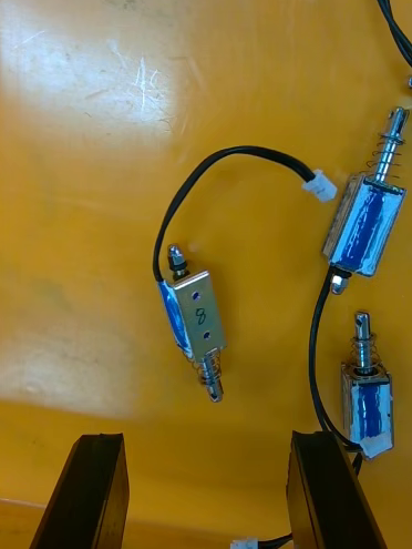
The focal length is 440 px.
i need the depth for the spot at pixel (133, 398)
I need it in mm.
Around 174 millimetres.
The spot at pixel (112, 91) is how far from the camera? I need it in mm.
The depth is 136 millimetres.
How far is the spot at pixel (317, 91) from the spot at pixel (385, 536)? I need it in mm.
Around 187 millimetres, point to point.
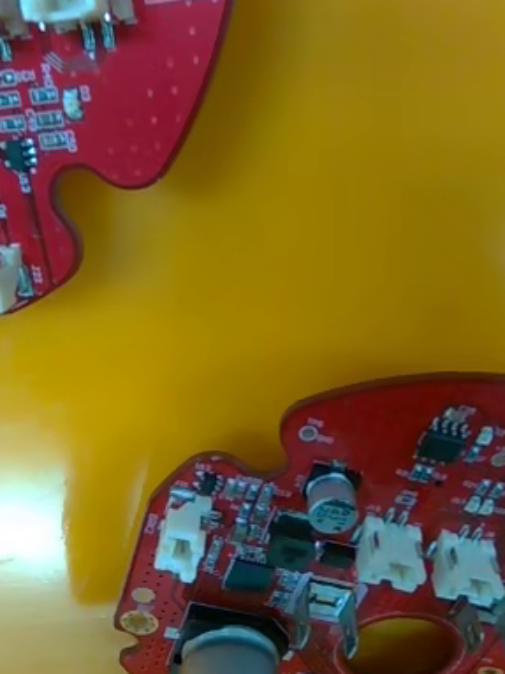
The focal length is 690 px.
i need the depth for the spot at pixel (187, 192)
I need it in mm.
Around 87 millimetres.
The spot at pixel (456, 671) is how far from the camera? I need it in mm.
The depth is 112 millimetres.
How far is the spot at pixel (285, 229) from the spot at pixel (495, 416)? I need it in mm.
Around 35 millimetres, point to point.
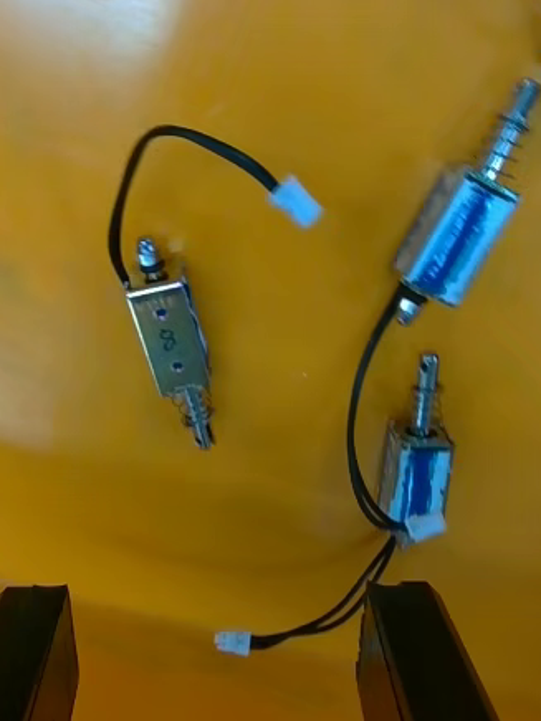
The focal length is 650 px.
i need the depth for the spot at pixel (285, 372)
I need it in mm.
Around 178 millimetres.
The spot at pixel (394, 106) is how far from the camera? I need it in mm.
The depth is 150 millimetres.
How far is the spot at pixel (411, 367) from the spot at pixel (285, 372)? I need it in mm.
Around 34 millimetres, point to point.
